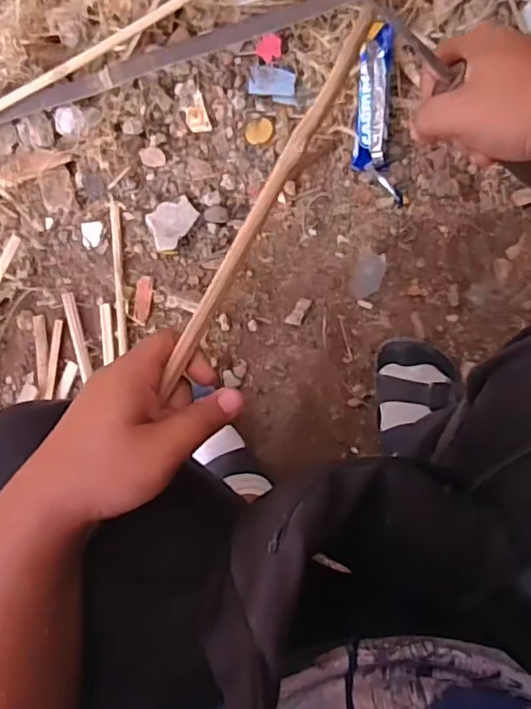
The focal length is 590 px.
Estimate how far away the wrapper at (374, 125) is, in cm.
75.8
